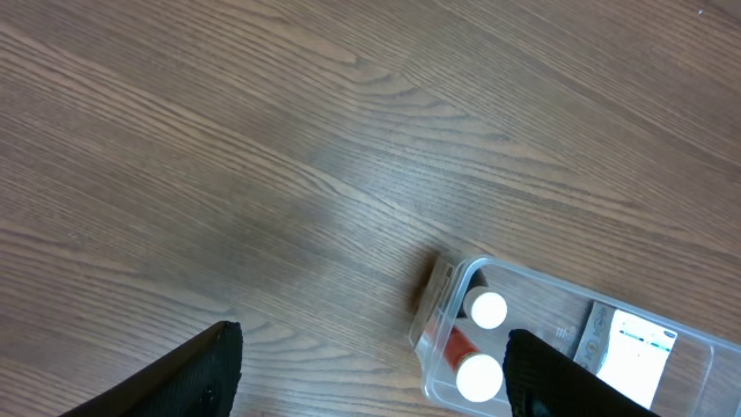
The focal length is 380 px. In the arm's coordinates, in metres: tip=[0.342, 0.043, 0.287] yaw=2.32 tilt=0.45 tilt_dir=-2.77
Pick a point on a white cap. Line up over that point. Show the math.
White cap: pixel (488, 313)
Where the gripper would land: (320, 231)
Error right in the picture: about 0.126 m
Error up in the picture: about -0.056 m
Picture right, in the arm's axes = (cos(yaw), sin(yaw)) = (cos(2.32), sin(2.32)) = (-0.681, 0.732)
Picture up, in the arm's axes = (-sin(yaw), cos(yaw)) = (-0.732, -0.681)
Move = error right * picture right + error up * picture up = 0.126 * (-0.681, 0.732) + (-0.056) * (-0.732, -0.681) = (-0.045, 0.130) m
Target = tip + move = (0.342, 0.043) + (-0.045, 0.130) = (0.297, 0.173) m
Distance to move = sqrt((-0.045)^2 + 0.130^2) = 0.138 m
Lined up before the move (within 0.02 m)? 0.138 >= 0.02, so no
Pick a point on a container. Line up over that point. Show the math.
Container: pixel (557, 308)
Where the gripper would land: (320, 231)
Error right in the picture: about 0.273 m
Error up in the picture: about -0.093 m
Picture right, in the arm's axes = (cos(yaw), sin(yaw)) = (cos(2.32), sin(2.32)) = (-0.681, 0.732)
Picture up, in the arm's axes = (-sin(yaw), cos(yaw)) = (-0.732, -0.681)
Move = error right * picture right + error up * picture up = 0.273 * (-0.681, 0.732) + (-0.093) * (-0.732, -0.681) = (-0.118, 0.263) m
Target = tip + move = (0.342, 0.043) + (-0.118, 0.263) = (0.224, 0.306) m
Distance to move = sqrt((-0.118)^2 + 0.263^2) = 0.288 m
Lined up before the move (within 0.02 m)? 0.288 >= 0.02, so no
